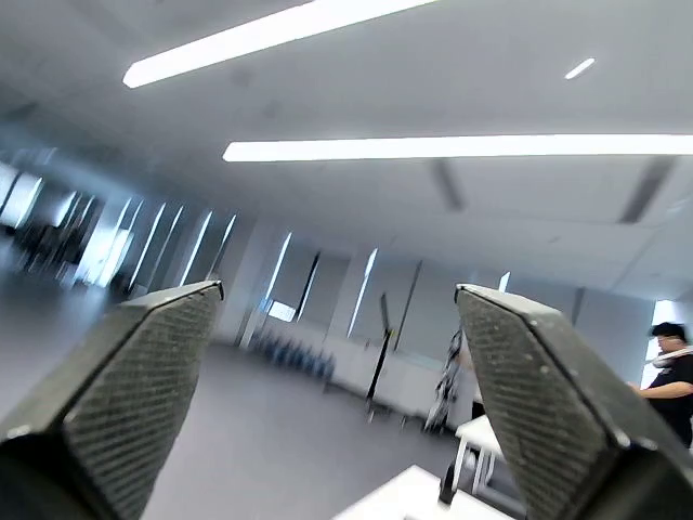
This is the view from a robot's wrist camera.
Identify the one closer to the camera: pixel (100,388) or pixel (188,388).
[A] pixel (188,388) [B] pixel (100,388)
[B]
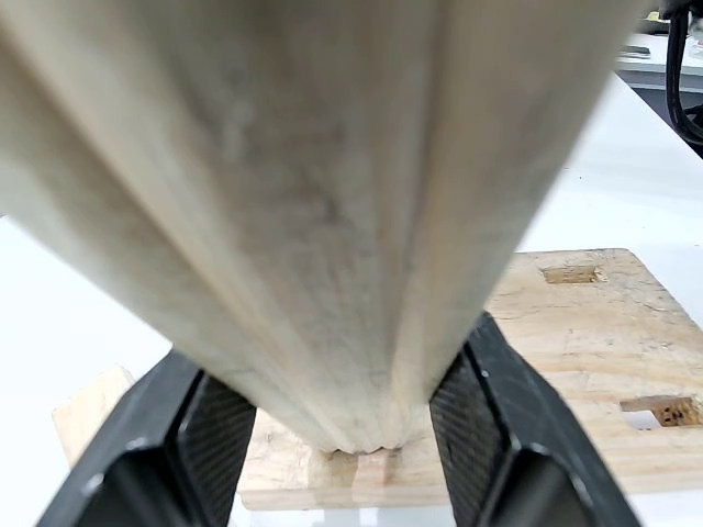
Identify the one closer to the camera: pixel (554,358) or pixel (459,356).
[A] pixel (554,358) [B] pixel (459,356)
[B]
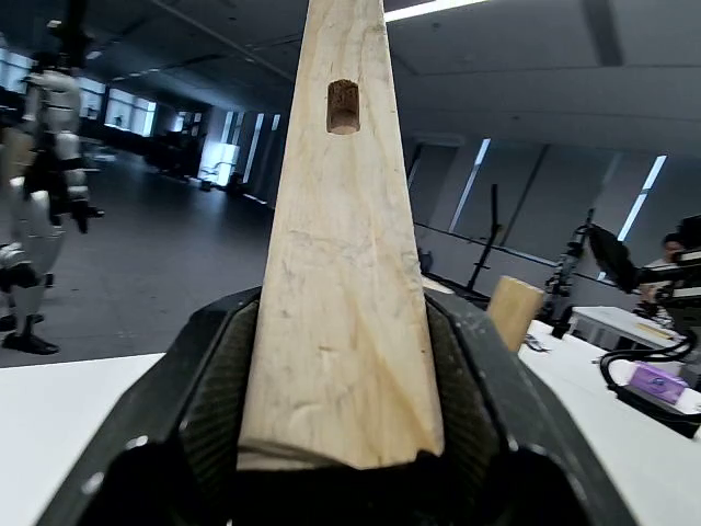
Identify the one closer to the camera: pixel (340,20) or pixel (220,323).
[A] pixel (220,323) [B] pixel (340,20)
[A]
